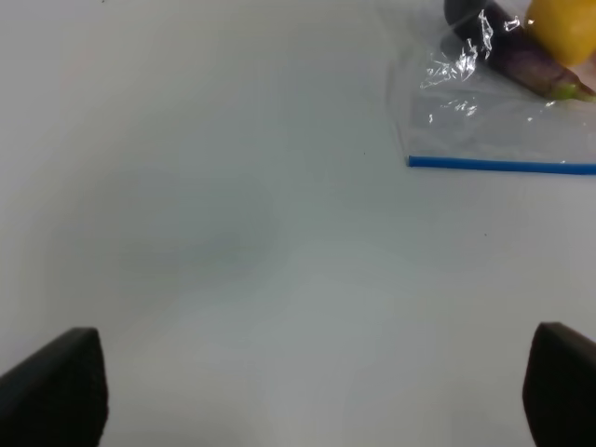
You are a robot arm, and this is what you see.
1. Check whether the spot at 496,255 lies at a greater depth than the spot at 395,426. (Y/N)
Y.
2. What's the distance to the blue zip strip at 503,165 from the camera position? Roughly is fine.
Roughly 33 centimetres.
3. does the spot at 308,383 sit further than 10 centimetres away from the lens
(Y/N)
Y.
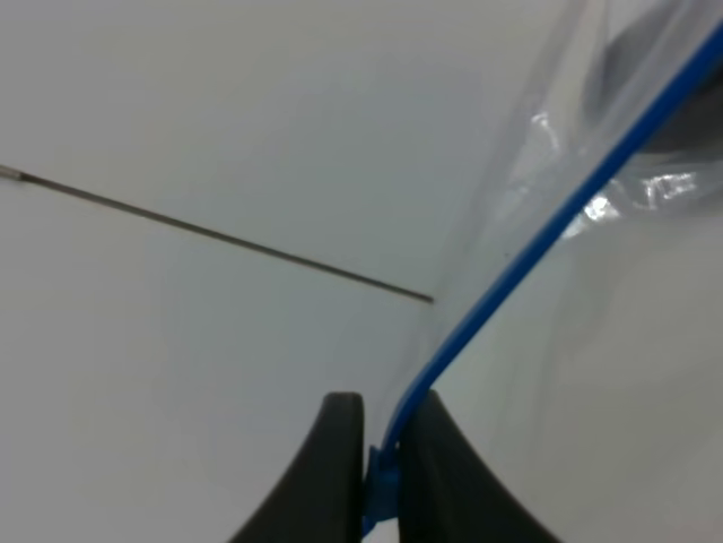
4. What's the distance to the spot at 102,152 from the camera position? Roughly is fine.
Roughly 31 centimetres.
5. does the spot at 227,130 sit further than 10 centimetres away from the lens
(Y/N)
Y.
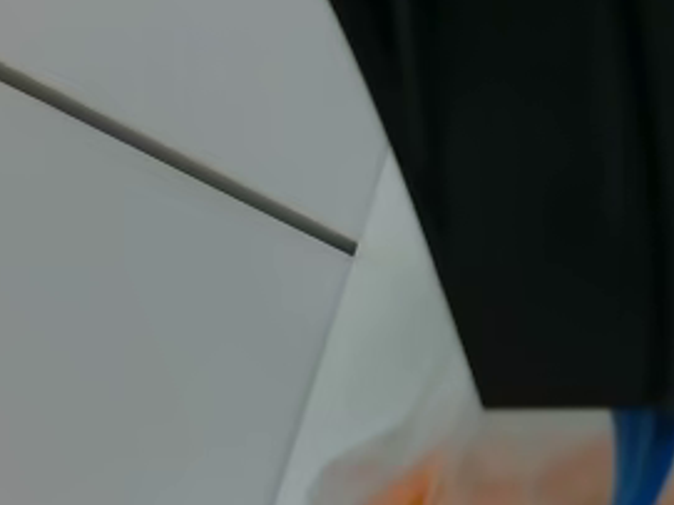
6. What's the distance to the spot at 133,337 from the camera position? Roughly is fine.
Roughly 59 centimetres.
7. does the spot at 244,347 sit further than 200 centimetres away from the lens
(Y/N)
N.
